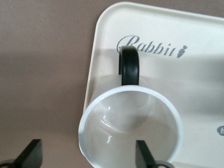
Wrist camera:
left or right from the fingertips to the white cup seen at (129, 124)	right
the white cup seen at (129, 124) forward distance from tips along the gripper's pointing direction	83 mm
